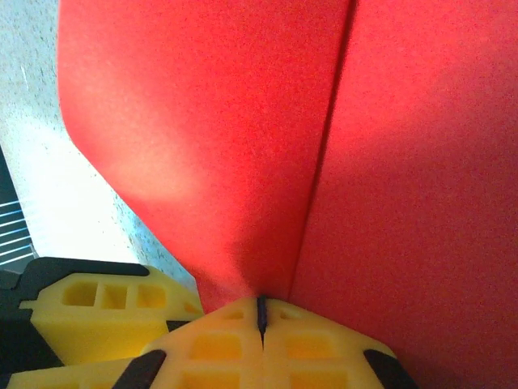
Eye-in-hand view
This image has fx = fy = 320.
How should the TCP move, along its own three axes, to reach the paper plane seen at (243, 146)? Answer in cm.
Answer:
0.5 centimetres to the left, 5.0 centimetres up and 0.3 centimetres forward.
